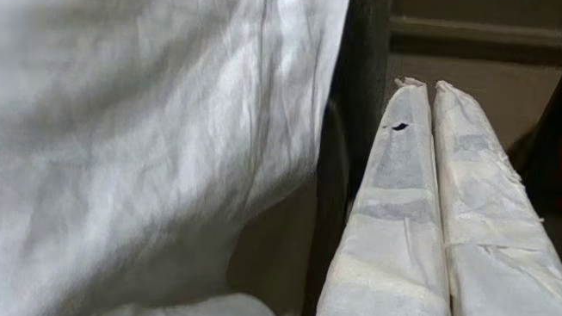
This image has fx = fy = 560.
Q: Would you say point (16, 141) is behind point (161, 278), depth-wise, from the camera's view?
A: No
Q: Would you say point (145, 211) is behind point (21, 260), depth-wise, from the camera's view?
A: Yes
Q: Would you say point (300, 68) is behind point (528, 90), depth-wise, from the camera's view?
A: No
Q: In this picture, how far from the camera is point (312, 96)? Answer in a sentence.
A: Point (312, 96) sits about 25.1 cm away.
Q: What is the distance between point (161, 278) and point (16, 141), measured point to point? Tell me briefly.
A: Around 6.7 cm.
